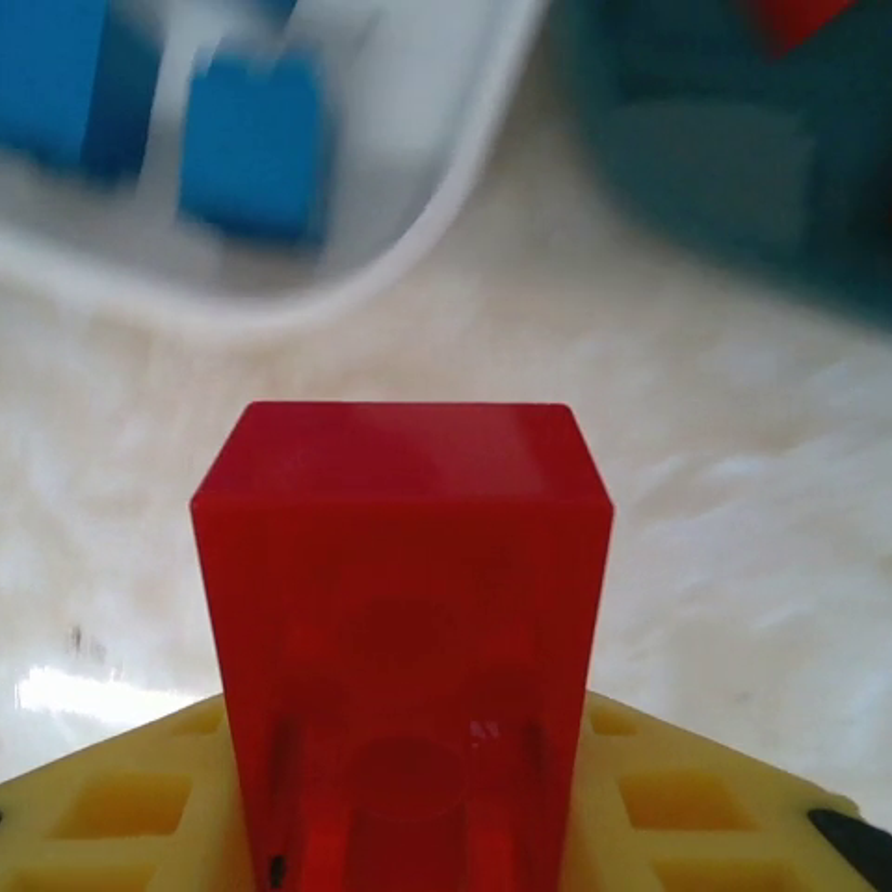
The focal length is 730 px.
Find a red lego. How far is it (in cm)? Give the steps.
Pixel: (404, 567)
Opposite edges: (218, 647), (590, 647)
Span in the image = 590 − 218 = 372 px
Real span ≈ 3.0 cm
Distance from the camera = focal length × real span / span in the image = 730 × 3.0 / 372 = 5.9 cm
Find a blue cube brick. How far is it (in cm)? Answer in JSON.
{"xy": [64, 73], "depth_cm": 17.5}
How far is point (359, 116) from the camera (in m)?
0.20
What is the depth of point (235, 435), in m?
0.06
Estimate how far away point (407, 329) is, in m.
0.21
